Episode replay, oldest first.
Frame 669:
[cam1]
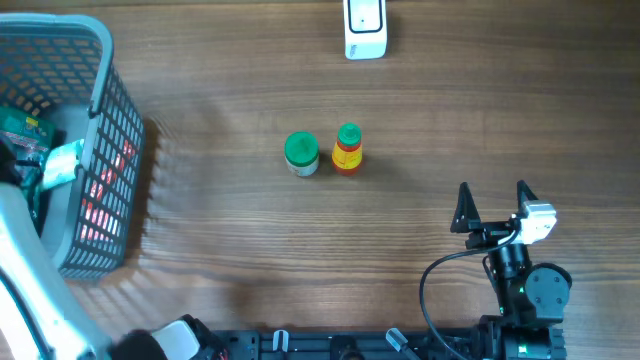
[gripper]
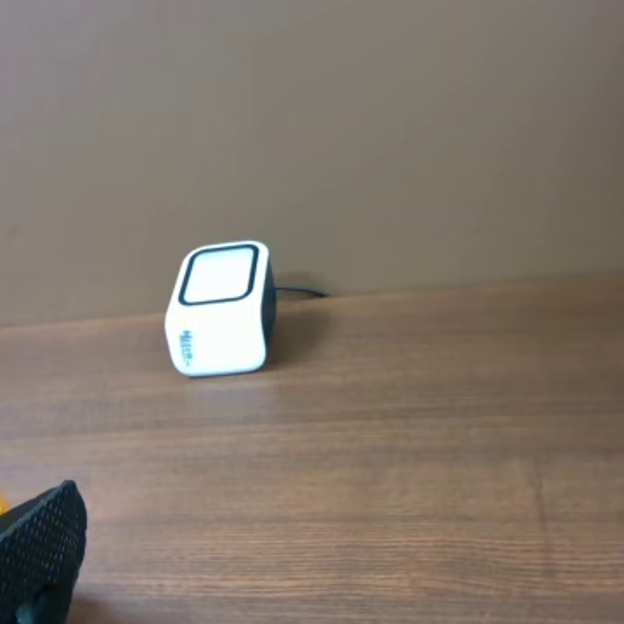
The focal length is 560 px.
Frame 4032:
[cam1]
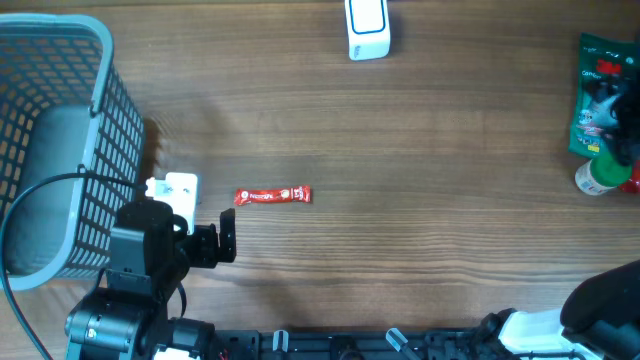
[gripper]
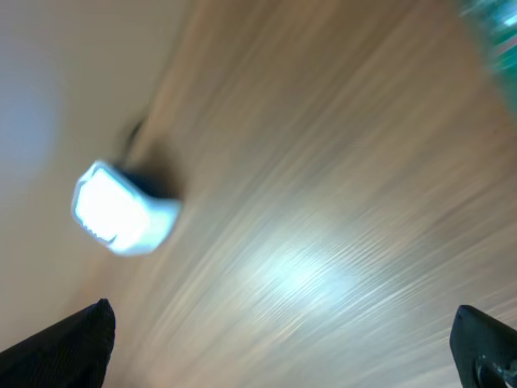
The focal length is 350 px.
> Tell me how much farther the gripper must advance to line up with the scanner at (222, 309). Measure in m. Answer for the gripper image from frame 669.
around 0.386 m
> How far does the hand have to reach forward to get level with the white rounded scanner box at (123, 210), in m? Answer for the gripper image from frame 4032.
around 0.357 m
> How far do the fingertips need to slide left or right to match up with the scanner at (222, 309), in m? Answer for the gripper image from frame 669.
0.123 m to the left
